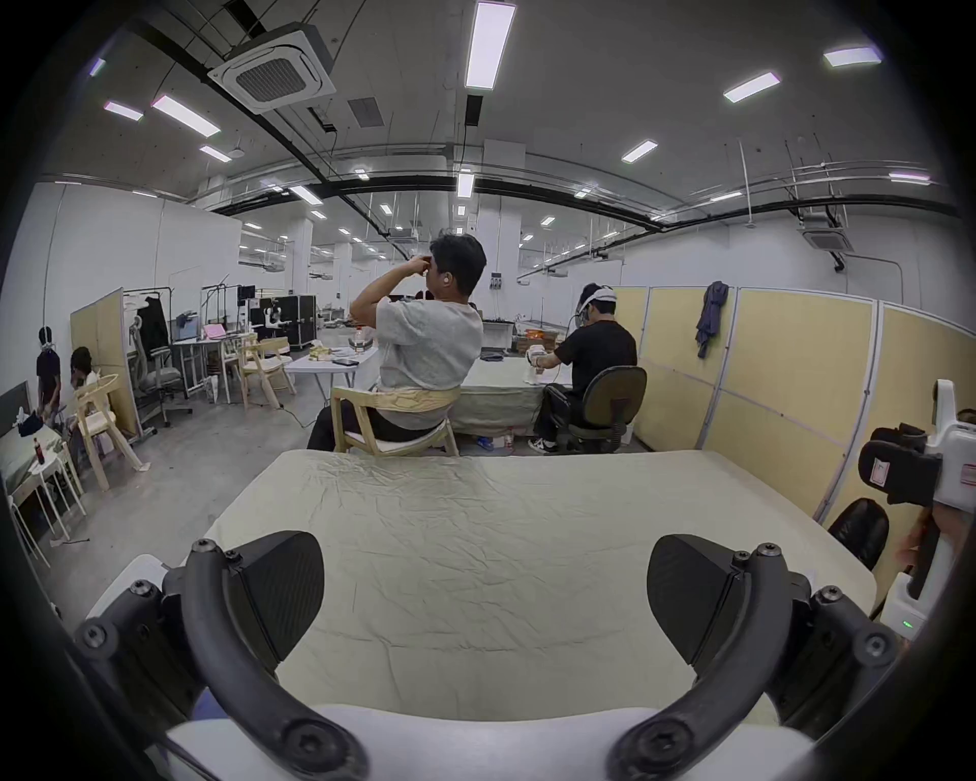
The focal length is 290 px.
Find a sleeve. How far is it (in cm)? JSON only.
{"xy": [401, 324], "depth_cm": 93.5}
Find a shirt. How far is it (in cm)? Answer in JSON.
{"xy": [601, 346], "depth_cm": 150.3}
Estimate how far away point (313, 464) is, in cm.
88.7
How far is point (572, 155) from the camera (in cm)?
537.2
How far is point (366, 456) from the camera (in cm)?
99.1
